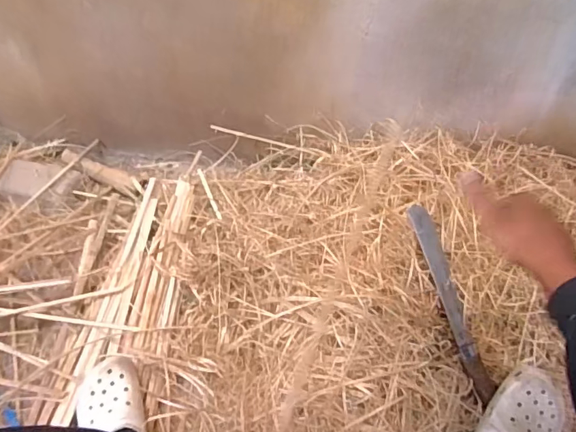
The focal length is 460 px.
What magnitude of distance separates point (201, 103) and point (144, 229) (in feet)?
1.02

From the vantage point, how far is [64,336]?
89.9 cm

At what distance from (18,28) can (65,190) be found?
373 millimetres

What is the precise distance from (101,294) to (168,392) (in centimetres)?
26.1

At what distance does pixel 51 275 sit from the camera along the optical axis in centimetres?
105.4

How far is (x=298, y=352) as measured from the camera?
77.7cm

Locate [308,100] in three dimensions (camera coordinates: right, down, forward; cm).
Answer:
(4.3, -24.6, 98.3)

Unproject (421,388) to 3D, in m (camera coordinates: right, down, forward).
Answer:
(0.214, 0.276, 0.740)

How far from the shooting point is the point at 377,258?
0.81 metres

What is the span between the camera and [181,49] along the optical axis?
3.106ft

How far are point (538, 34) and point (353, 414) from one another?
27.40 inches

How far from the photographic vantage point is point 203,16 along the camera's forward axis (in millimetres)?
873

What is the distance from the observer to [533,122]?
0.91 metres

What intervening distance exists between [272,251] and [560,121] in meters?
0.62

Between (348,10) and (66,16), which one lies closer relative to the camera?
(348,10)

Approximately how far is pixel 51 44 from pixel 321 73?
0.58 m

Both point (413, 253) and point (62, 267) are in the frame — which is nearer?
point (413, 253)

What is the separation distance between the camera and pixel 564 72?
0.82 m

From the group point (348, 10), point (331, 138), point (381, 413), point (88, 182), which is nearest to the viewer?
point (381, 413)

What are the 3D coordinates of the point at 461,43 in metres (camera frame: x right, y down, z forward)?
(0.309, -0.307, 0.819)

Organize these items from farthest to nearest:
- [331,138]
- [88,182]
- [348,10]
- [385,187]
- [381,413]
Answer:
[88,182]
[331,138]
[385,187]
[348,10]
[381,413]

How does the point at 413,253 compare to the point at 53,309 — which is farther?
the point at 53,309

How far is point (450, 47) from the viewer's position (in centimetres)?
83.0
